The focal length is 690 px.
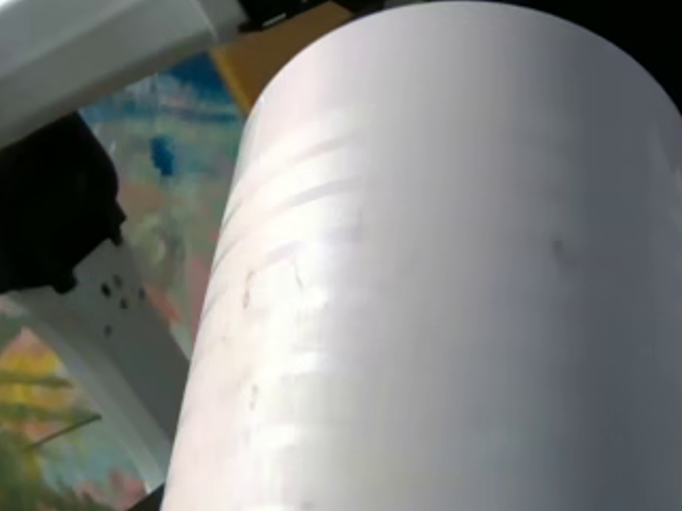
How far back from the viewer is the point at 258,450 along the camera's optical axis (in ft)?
0.231

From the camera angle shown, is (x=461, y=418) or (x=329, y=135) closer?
(x=461, y=418)

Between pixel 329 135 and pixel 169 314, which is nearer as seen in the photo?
pixel 329 135

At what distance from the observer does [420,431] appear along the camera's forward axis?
6.4cm

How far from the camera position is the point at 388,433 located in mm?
65

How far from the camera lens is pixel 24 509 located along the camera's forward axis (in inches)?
58.28

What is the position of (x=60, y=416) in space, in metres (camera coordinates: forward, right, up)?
(1.366, -0.523, -0.306)

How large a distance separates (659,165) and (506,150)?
23 mm

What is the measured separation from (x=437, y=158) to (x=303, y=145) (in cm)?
2.0

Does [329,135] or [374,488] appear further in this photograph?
[329,135]

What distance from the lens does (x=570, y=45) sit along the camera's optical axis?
0.087 m

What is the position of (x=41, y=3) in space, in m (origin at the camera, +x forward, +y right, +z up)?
(0.287, -0.115, 0.098)

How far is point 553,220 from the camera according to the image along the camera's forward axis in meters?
0.074

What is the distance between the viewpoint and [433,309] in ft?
0.229

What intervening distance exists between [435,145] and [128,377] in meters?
0.375

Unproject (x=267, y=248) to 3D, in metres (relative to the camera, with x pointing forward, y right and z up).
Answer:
(0.086, -0.009, 0.001)

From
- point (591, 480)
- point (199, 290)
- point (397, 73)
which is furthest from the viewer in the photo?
point (199, 290)

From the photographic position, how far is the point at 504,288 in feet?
0.230

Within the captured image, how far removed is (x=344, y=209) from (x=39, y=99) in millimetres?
274

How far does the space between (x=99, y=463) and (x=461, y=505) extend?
4.865ft

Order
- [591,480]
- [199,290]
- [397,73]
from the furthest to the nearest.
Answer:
[199,290] → [397,73] → [591,480]

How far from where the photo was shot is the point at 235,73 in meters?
0.945
